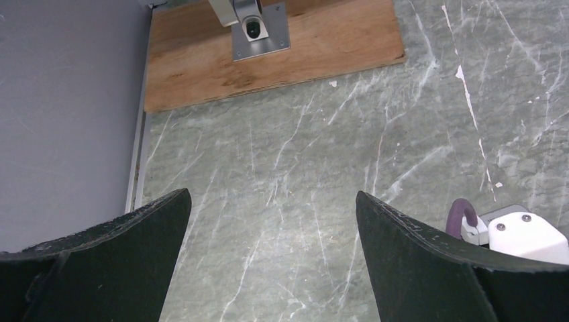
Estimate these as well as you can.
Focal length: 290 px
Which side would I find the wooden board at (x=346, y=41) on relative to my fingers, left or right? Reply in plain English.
I'm going with right.
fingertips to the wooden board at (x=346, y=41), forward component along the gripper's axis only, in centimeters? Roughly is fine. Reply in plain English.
The wooden board at (x=346, y=41) is 35 cm ahead.
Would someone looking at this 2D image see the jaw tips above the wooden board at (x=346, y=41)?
No.
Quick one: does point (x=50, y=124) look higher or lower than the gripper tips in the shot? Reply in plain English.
In the shot, point (x=50, y=124) appears higher than the gripper tips.
